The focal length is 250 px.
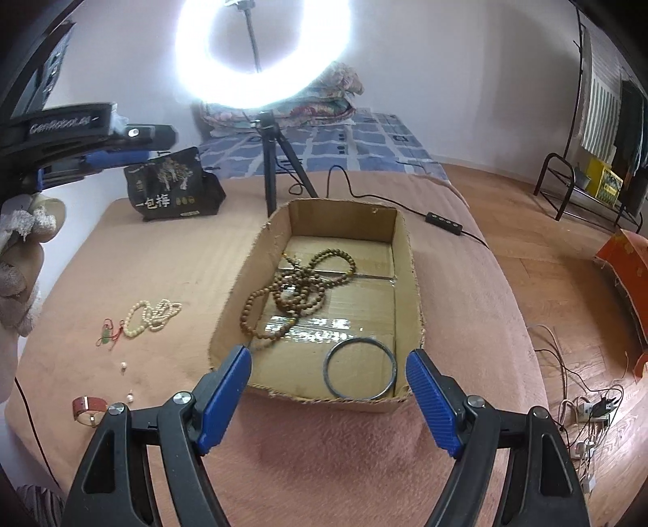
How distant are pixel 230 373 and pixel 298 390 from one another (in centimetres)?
14.9

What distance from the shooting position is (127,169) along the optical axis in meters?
0.38

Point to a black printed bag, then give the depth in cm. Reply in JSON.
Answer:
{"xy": [174, 187], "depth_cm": 41.6}

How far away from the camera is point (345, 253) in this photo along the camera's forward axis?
33.5 cm

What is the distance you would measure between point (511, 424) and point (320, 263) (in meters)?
0.29

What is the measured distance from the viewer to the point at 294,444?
0.627 ft

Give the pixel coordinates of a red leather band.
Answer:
(87,408)

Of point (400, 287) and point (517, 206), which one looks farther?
point (517, 206)

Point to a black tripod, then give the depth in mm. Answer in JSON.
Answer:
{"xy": [271, 178], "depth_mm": 367}

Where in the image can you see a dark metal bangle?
[361,369]

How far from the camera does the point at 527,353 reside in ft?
0.77

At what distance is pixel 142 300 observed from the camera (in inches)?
12.22

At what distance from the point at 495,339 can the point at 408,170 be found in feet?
1.63

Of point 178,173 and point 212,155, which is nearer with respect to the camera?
point 178,173

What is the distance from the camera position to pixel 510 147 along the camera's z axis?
1.24 metres

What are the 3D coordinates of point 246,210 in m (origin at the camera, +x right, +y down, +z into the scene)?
(-0.155, -0.140, 0.457)

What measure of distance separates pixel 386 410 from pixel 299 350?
0.11 metres

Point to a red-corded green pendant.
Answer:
(107, 333)

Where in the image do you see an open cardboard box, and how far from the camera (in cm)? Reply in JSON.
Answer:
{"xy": [405, 260], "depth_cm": 27.6}

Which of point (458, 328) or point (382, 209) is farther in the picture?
point (382, 209)

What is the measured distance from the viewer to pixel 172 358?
0.25 metres

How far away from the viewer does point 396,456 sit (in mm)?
178

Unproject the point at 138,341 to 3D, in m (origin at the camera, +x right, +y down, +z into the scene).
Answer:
(-0.255, 0.081, 0.261)
